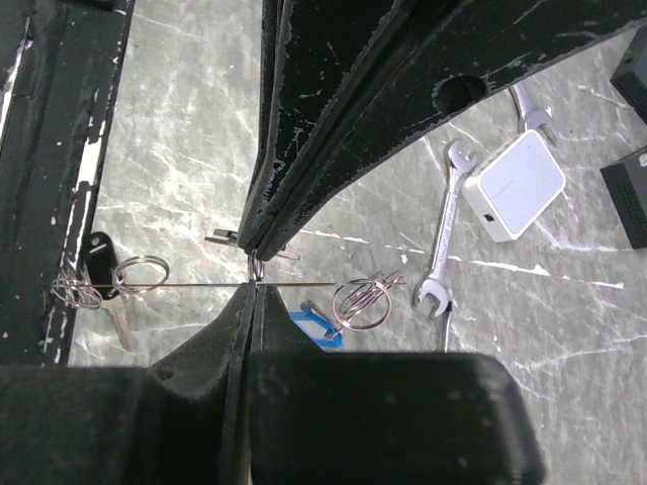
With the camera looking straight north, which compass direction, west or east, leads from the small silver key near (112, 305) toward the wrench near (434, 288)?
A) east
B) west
A
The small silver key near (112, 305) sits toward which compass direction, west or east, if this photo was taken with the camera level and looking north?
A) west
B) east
A
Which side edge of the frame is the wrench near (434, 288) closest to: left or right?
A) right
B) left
A
